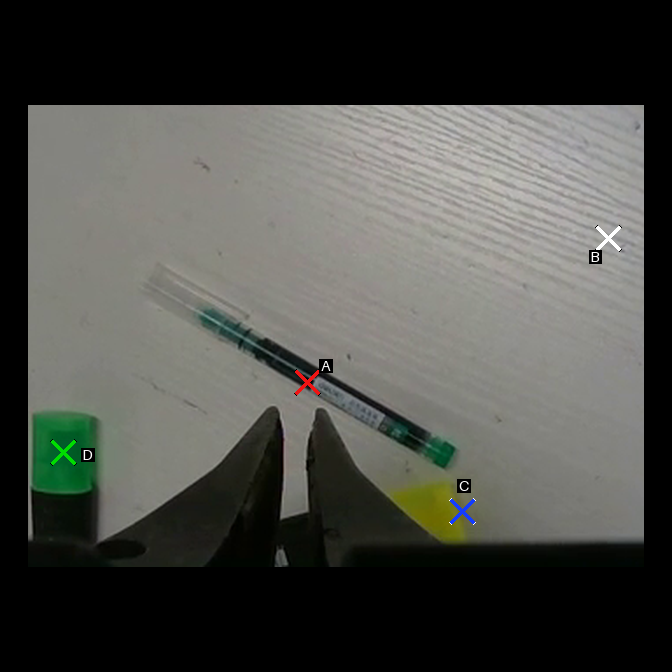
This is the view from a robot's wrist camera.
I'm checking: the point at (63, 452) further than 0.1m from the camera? yes
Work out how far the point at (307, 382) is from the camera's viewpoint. around 0.270m
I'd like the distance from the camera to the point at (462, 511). around 0.257m
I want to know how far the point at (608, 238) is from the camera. around 0.244m
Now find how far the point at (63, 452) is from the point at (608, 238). around 0.228m
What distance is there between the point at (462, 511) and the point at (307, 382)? around 0.077m
